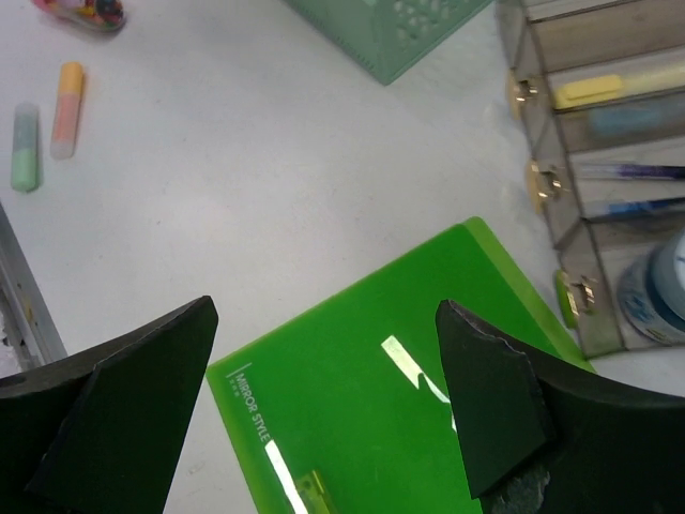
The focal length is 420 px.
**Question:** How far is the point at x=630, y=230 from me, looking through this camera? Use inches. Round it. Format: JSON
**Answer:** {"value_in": 11}

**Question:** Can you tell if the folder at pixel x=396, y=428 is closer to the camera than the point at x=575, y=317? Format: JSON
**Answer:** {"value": false}

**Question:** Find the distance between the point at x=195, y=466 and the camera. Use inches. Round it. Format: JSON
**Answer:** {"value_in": 13}

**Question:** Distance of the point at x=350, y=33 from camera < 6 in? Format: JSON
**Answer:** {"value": false}

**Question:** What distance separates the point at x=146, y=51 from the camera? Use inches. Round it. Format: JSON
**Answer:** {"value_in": 19}

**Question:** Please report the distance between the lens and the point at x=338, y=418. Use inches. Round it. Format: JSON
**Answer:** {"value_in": 12}

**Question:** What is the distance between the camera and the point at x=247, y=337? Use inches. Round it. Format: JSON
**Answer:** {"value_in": 13}

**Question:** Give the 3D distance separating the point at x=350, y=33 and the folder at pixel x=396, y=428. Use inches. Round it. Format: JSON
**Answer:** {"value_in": 13}

